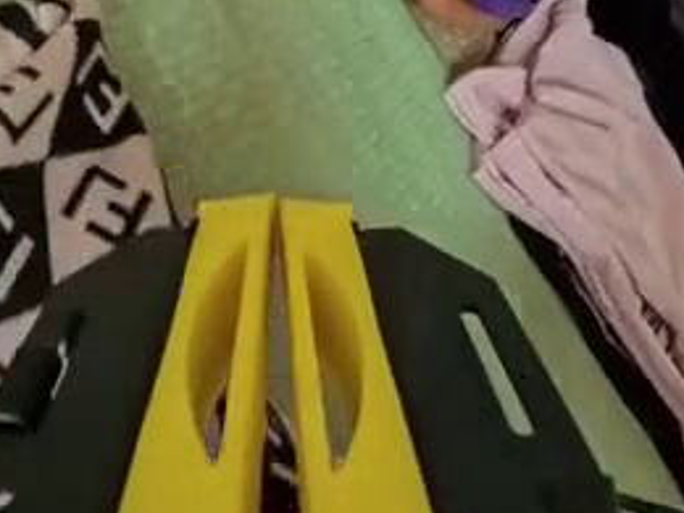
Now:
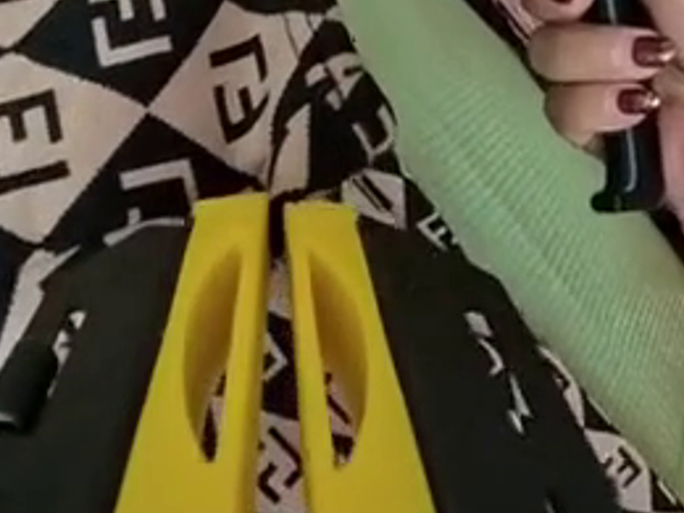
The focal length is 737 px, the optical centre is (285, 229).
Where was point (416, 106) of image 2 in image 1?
hidden
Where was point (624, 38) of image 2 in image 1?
moved
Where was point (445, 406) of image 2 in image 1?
on the gripper
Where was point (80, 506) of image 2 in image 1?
on the gripper
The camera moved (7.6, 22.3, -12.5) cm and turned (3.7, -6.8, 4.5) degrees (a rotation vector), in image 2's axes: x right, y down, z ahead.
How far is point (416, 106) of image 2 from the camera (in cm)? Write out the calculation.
Match in image 1: hidden, so can't triangulate
Depth ≈ 44.1 cm
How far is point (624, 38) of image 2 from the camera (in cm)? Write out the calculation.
Match in image 1: it moved, so can't triangulate
Depth ≈ 20.0 cm
